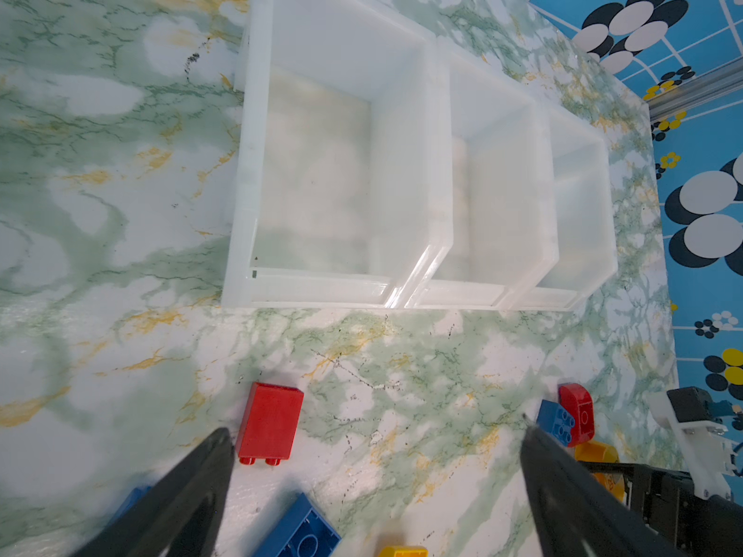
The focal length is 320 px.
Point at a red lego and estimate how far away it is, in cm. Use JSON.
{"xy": [276, 402], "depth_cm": 20.2}
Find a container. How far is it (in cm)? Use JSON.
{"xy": [342, 234], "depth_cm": 25.2}
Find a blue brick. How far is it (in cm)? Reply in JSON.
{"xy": [304, 539], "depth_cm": 19.9}
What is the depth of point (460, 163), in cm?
33.3
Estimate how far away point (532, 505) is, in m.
0.088
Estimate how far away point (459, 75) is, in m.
0.246
